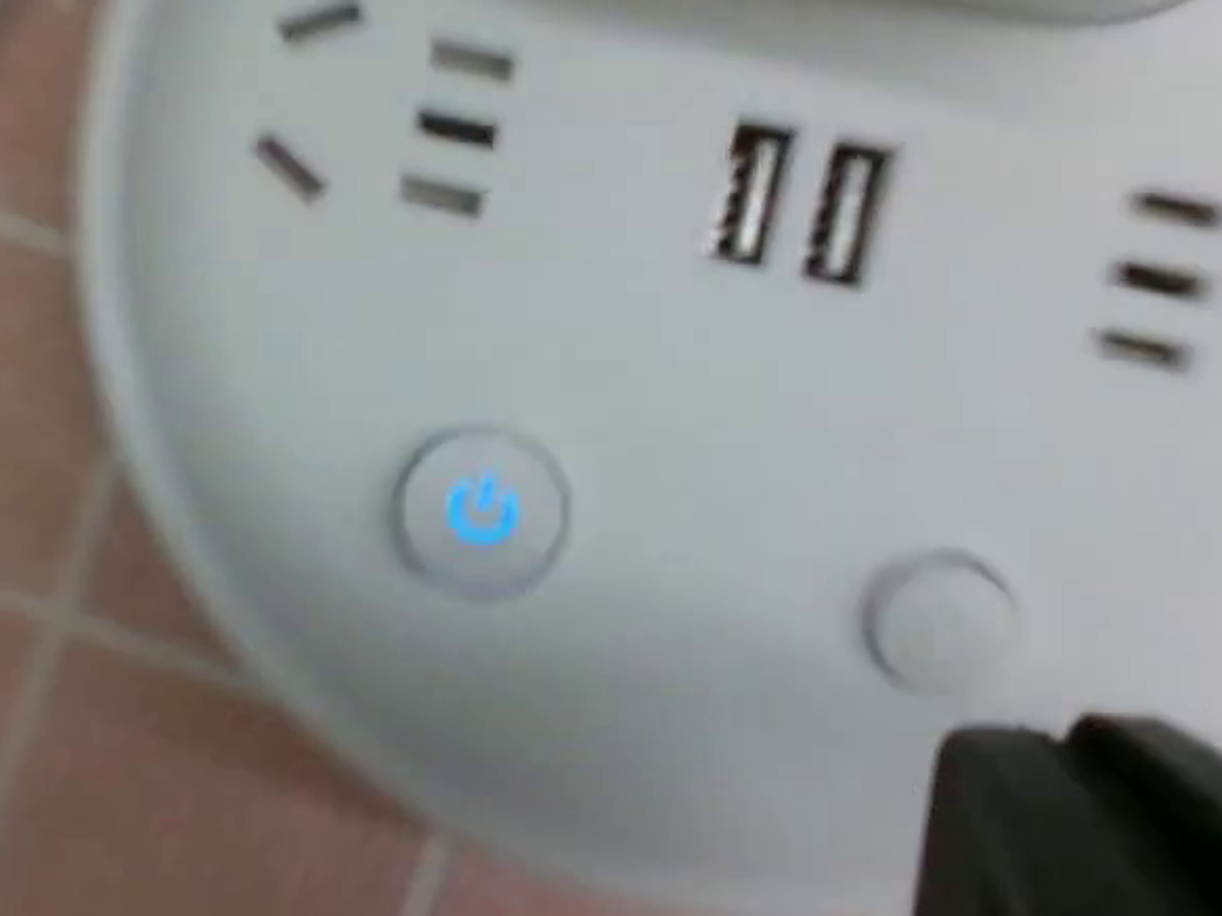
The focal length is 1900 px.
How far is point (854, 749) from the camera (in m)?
0.170
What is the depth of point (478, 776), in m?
0.175
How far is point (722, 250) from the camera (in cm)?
16.8
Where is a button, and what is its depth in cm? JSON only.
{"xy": [478, 487], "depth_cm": 16.9}
